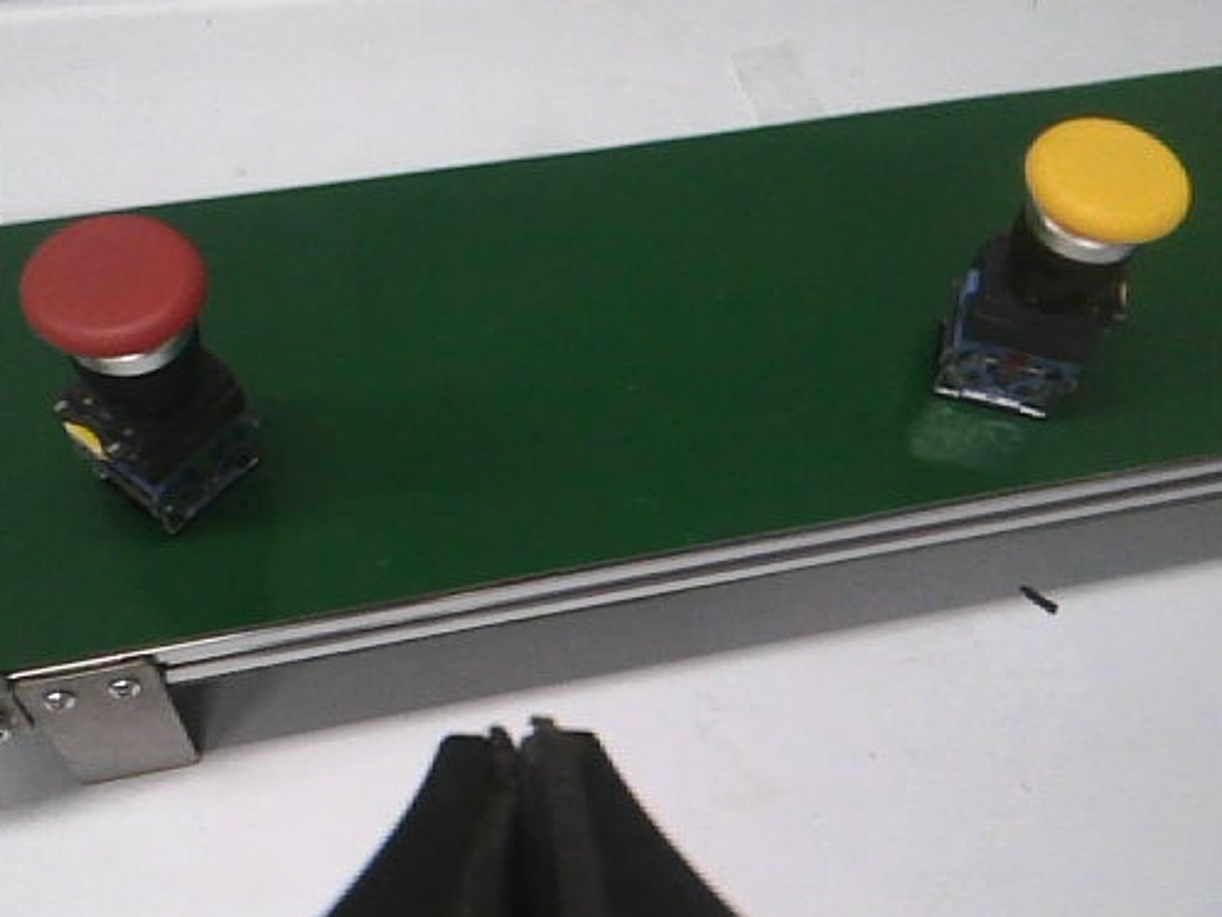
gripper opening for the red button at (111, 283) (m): 0.039
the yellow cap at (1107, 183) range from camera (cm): 28.8
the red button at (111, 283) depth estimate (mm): 263
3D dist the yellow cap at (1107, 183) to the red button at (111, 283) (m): 0.231
